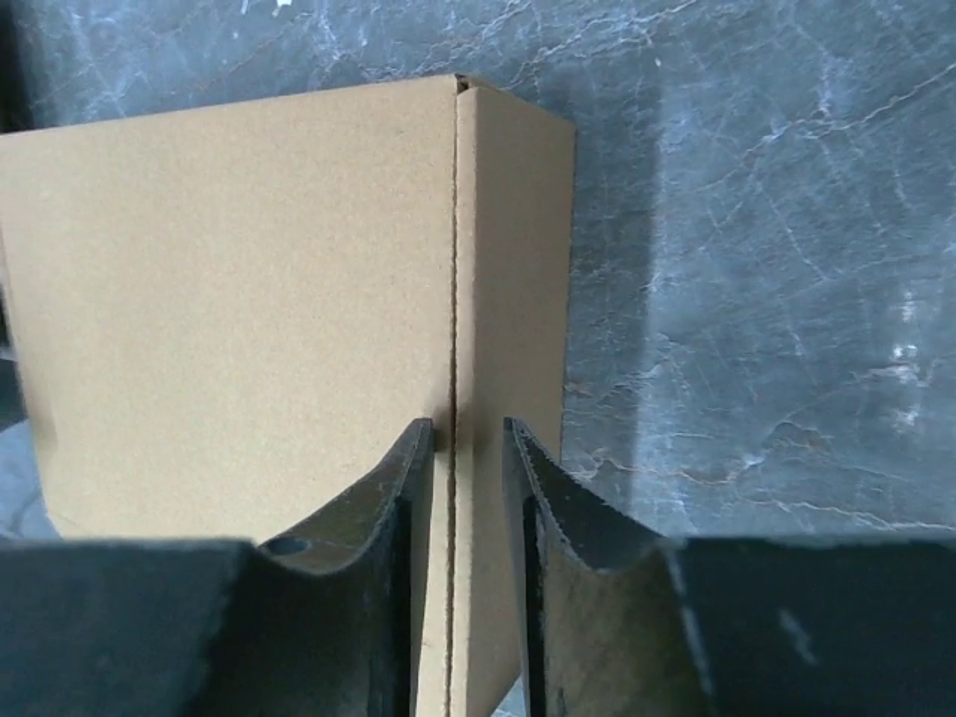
Find the left/right offset of the cardboard @ <250, 284> relative to the tips of the gripper. Measure in inches. Count right as positive. -2.6
After going 3 inches forward, am I still short of the cardboard @ <250, 284>? Return a boolean. false
